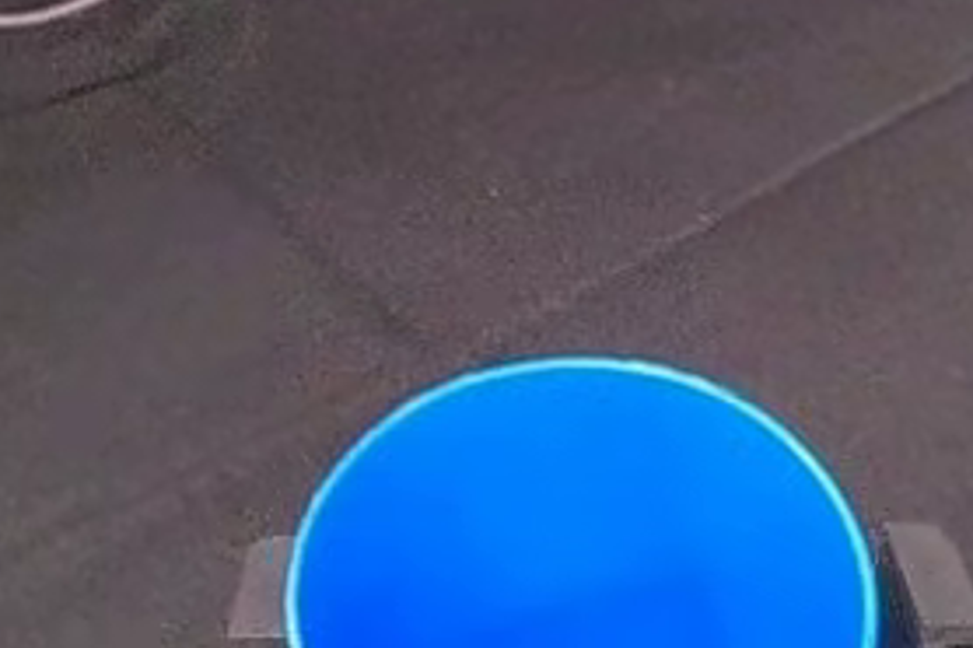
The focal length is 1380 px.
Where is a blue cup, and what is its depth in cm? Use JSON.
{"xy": [586, 586], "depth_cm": 18.5}
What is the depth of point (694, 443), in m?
0.174
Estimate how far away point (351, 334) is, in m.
0.297
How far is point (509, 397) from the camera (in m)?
0.175
